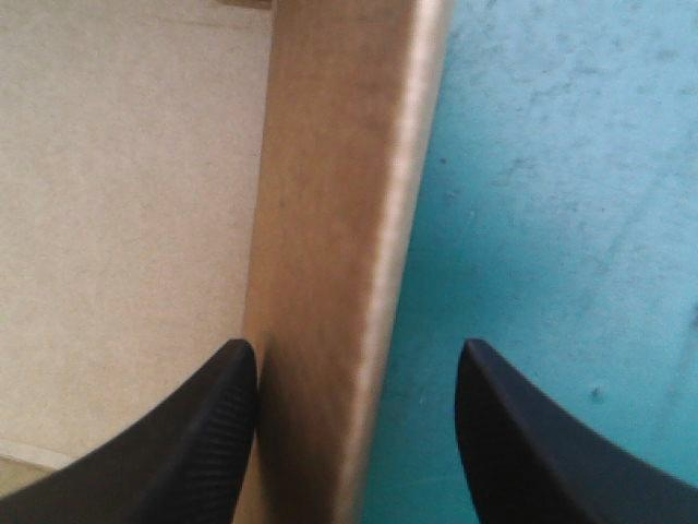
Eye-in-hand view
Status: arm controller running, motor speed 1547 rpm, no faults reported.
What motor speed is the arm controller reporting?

The reported motor speed is 1547 rpm.

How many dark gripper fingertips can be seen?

Two

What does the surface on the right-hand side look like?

A scuffed blue surface

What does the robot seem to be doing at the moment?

It seems to be lining up its gripper to grasp the edge of a brown object.

checking depth order, the spot near column 339, row 274 or the surface at column 70, row 350 nearer the camera?

spot near column 339, row 274

I'd like to know the distance between the surface at column 25, row 359 and the spot near column 339, row 274. I need it in inches. Just the number.

6.4

